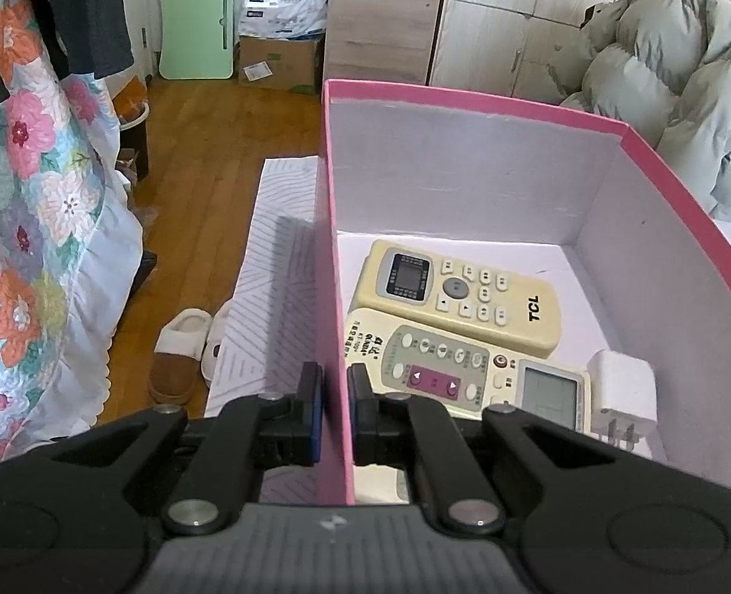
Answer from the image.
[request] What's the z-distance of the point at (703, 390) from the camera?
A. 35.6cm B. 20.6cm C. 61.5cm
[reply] B
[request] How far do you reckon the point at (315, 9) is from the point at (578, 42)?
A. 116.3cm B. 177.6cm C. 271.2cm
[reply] A
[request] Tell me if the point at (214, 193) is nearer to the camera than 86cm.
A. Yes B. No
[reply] B
